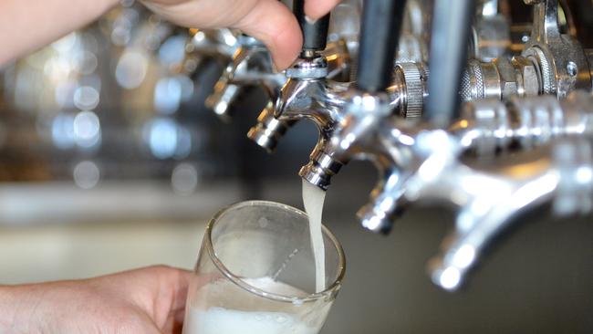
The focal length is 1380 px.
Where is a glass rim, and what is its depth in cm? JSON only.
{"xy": [257, 289], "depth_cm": 85.0}
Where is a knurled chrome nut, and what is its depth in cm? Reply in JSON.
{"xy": [308, 68], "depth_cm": 82.0}
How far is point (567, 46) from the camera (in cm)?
82.1
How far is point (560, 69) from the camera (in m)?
0.810
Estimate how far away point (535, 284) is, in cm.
100.0
